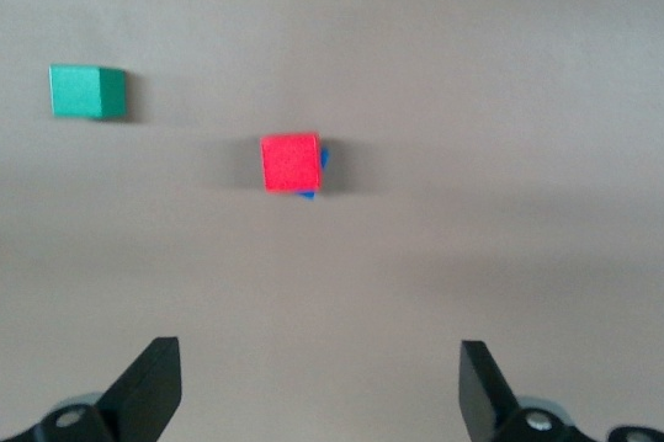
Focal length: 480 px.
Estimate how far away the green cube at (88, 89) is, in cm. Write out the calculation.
True span ≈ 4.7 cm
Endpoints: (88, 67), (88, 116)
Span in the image = 116 − 67 = 49 px
Distance from the camera = focal length × true span ÷ span in the image = 480 × 4.7 ÷ 49 = 46.0 cm
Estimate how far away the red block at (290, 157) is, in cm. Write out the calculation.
True span ≈ 5.4 cm
Endpoints: (290, 135), (292, 193)
Span in the image = √((292 − 290)² + (193 − 135)²) = 58 px
Distance from the camera = focal length × true span ÷ span in the image = 480 × 5.4 ÷ 58 = 44.7 cm
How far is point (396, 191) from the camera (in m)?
0.530
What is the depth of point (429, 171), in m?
0.527
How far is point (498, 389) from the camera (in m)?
0.118
